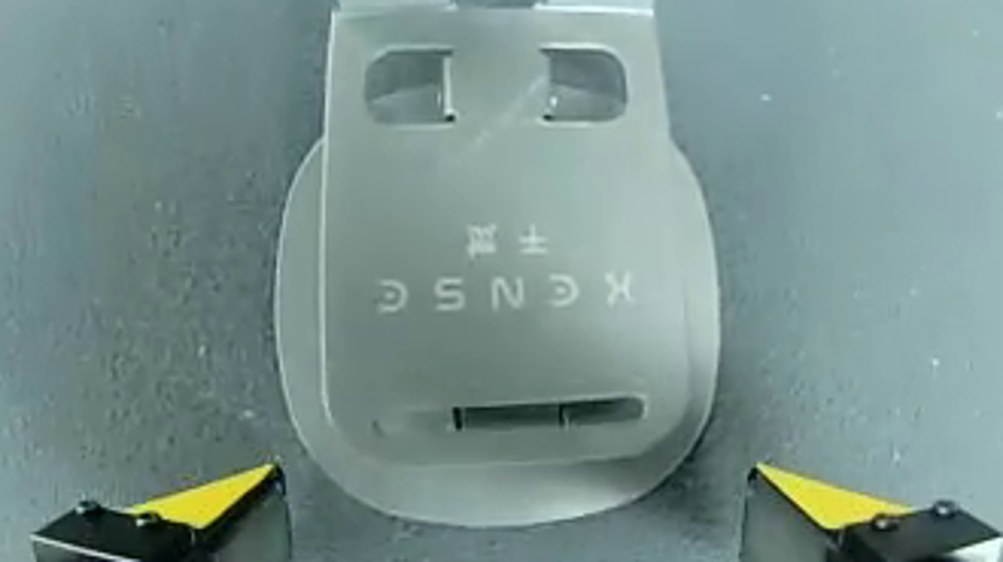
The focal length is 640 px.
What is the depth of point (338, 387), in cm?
9.6
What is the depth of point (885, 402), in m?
0.126
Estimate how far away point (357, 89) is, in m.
0.104
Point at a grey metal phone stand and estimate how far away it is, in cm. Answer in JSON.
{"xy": [487, 299], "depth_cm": 10.0}
